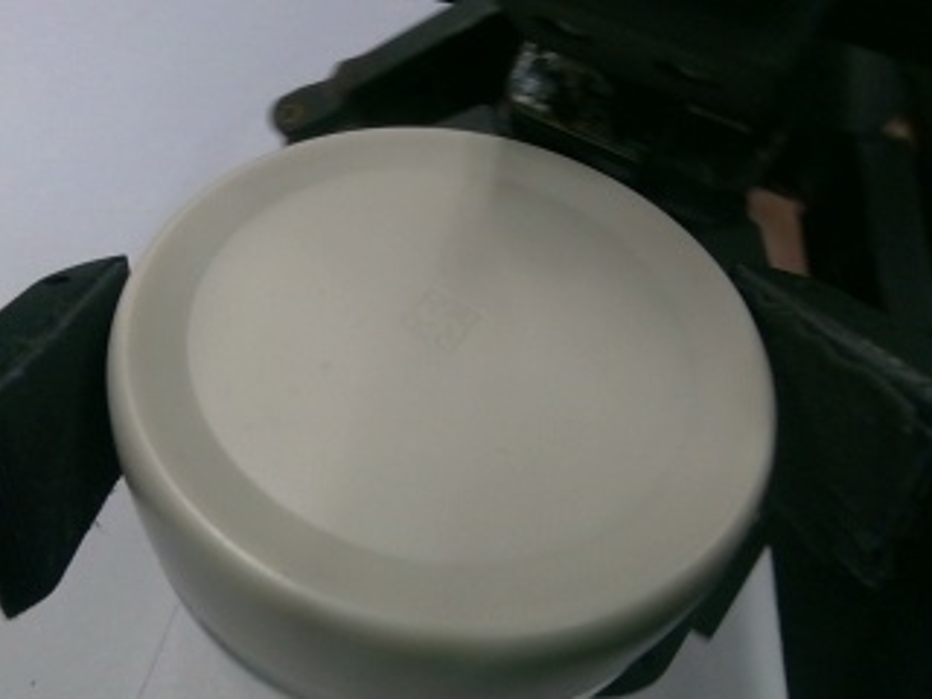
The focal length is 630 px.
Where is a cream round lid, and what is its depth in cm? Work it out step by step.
Pixel: (441, 400)
Opposite edges: (112, 384), (770, 384)
Size in pixels = 770 - 112 = 658 px
Actual size ~ 7.8 cm
Distance from the camera = focal length * actual size / size in pixels = 630 * 7.8 / 658 = 7.5 cm
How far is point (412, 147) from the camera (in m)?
0.097
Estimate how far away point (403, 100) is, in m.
0.135
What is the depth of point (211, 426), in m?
0.070
